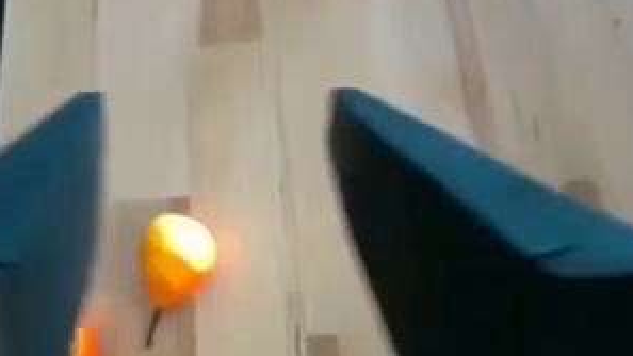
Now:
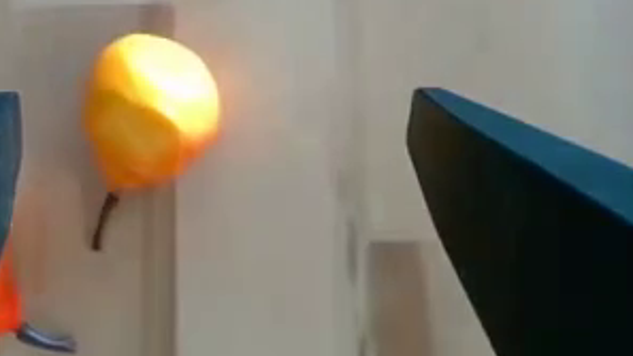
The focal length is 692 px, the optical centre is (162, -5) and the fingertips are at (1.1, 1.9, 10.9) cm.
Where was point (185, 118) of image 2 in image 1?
[197, 262]
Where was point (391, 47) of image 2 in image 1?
[311, 215]
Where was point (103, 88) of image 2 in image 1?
[150, 247]
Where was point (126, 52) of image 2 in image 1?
[162, 225]
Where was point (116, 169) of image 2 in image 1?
[159, 295]
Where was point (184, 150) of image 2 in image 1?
[197, 279]
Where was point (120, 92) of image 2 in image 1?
[160, 249]
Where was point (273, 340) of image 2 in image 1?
out of view
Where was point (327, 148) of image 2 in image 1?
[279, 278]
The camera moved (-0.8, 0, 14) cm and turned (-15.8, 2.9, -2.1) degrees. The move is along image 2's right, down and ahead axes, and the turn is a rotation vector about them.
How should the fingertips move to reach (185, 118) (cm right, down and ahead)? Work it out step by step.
In image 1: (197, 262)
Lens distortion: small
With the camera's turn undone = (197, 262) rotated by (15.8, -2.9, 2.1) degrees = (155, 59)
Shift in y = 59 - 118 = -59 px
Pixels from centre = 59 - (-5) = 64 px
Depth = (focal length * move down - pixels from centre * move ahead) / shift = (692 * 0 - 64 * 14) / (-59) = (0 - 896) / (-59) = -896 / (-59) = 15.2 cm
Right of the camera = (x - centre x) * depth / focal length = (185 - 162) * 15.2 / 692 = 0.5 cm
Down from the camera = (y - centre y) * depth / focal length = (118 - (-5)) * 15.2 / 692 = 2.7 cm
Offset = (right, down, depth) - fingertips = (0.5, 2.7, 15.2) - (1.1, 1.9, 10.9) = (-0.6, 0.8, 4.3) cm
If I closed now, would that point be between the fingertips? no
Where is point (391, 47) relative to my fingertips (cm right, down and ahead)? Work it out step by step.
In image 1: (311, 215)
Lens distortion: small
With the camera's turn undone = (311, 215) rotated by (15.8, -2.9, 2.1) degrees = (264, 20)
Shift in x = 264 - 391 = -127 px
Pixels from centre = 264 - 162 = 102 px
Depth = (focal length * move right - pixels from centre * move ahead) / shift = (692 * (-0.8) - 102 * 14) / (-127) = (-553.6 - 1428) / (-127) = -1981.6 / (-127) = 15.6 cm
Right of the camera = (x - centre x) * depth / focal length = (391 - 162) * 15.6 / 692 = 5.2 cm
Down from the camera = (y - centre y) * depth / focal length = (47 - (-5)) * 15.6 / 692 = 1.2 cm
Offset = (right, down, depth) - fingertips = (5.2, 1.2, 15.6) - (1.1, 1.9, 10.9) = (4.1, -0.7, 4.7) cm
If I closed now, would that point be between the fingertips? no
